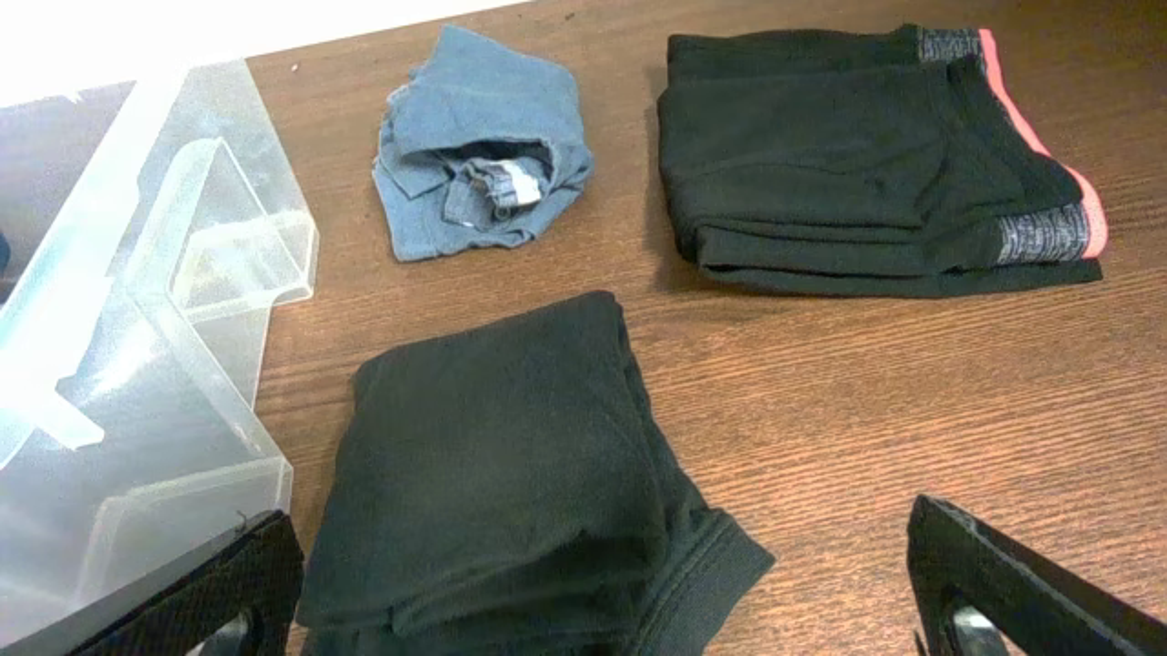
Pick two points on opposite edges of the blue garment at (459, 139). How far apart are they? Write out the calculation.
True size ~ 11.8 cm
Endpoints: (379, 150), (580, 123)
Size in the image = sqrt((580 - 379)**2 + (150 - 123)**2) = 203 px
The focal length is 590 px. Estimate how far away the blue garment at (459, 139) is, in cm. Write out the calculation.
Depth = focal length * true size / size in the image = 590 * 11.8 / 203 = 34.3 cm
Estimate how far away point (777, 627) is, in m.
0.191
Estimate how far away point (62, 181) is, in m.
0.425
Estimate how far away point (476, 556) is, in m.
0.178
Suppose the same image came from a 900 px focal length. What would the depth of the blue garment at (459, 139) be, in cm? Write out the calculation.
Depth = focal length * true size / size in the image = 900 * 11.8 / 203 = 52.3 cm
